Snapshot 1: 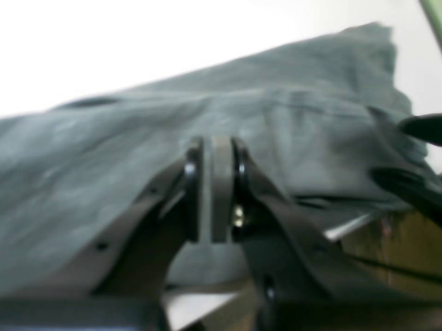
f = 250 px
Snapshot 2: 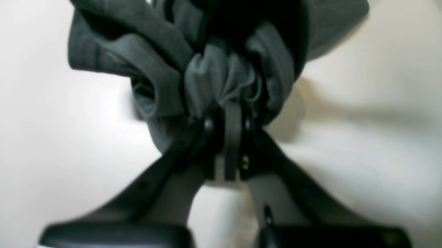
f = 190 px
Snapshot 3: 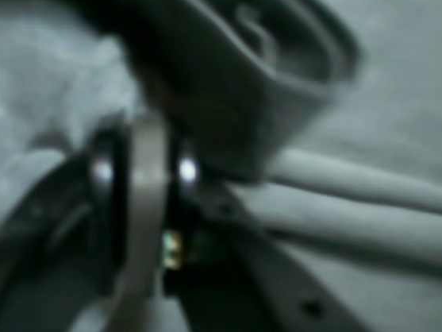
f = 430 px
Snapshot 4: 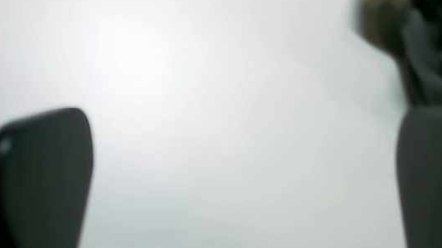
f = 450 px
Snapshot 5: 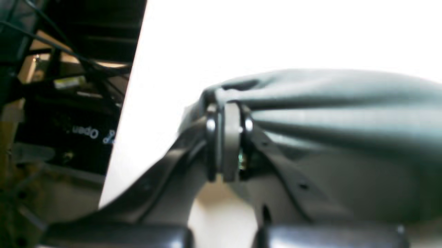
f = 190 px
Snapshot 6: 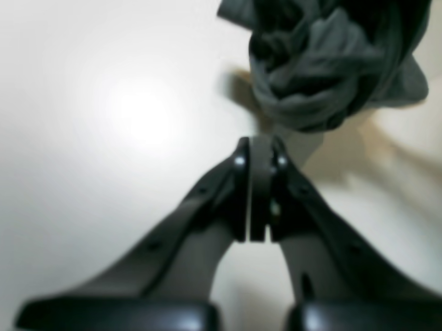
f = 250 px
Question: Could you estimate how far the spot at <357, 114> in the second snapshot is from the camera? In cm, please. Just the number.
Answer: 17.1

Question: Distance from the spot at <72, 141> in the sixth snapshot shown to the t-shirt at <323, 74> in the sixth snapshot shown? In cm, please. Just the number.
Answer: 19.2

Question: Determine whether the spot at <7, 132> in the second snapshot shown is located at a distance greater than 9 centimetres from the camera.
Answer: Yes

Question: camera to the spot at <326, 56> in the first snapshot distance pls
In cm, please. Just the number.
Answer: 27.4

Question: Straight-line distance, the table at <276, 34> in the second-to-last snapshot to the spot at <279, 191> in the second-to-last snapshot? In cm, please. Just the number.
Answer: 31.6

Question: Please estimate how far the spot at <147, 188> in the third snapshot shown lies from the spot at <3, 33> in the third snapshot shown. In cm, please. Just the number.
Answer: 6.7

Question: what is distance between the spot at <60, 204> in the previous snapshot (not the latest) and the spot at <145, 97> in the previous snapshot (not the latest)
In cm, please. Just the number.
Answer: 130.2

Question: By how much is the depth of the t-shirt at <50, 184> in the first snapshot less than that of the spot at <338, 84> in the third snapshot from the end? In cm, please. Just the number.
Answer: 7.2

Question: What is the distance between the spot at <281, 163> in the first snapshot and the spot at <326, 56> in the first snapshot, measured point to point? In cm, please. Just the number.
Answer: 14.6

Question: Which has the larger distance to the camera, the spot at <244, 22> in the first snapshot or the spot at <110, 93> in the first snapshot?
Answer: spot at <244, 22> in the first snapshot

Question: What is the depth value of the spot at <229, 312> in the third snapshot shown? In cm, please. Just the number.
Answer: 7.9

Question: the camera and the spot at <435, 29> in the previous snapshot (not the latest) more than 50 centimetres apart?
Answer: No

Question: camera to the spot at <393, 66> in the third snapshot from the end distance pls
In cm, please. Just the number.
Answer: 24.5

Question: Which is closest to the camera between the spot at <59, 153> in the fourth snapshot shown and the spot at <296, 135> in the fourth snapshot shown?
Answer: spot at <59, 153> in the fourth snapshot shown

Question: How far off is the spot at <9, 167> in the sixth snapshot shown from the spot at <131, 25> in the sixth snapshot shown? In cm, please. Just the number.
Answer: 16.5

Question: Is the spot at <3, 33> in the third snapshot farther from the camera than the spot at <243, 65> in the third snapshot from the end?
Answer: No

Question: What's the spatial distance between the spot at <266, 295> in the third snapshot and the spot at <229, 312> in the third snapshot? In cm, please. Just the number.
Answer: 1.3

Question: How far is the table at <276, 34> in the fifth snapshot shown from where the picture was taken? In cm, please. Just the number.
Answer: 31.9

